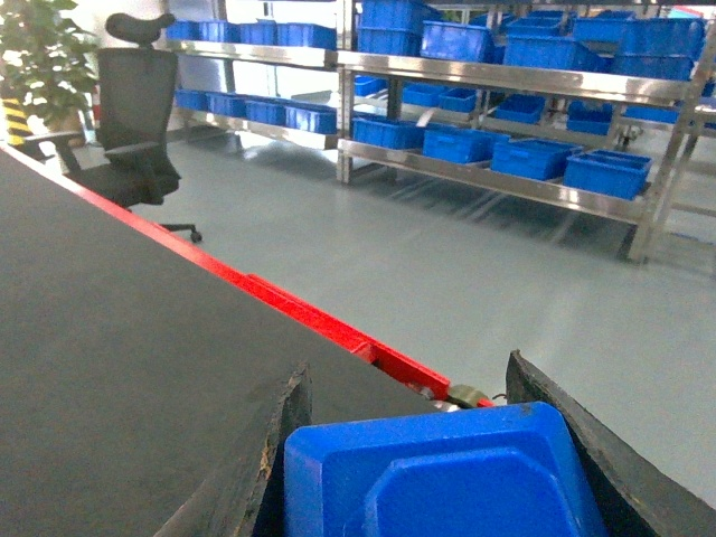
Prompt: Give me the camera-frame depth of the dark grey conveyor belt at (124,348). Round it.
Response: That's 50 cm.

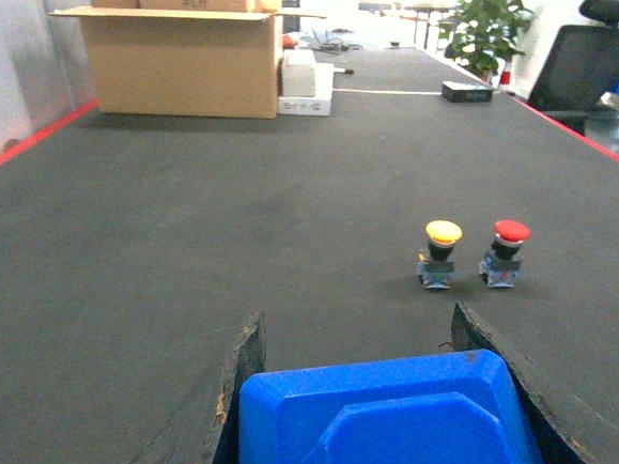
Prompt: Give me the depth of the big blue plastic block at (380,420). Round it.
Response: That's 6 cm.

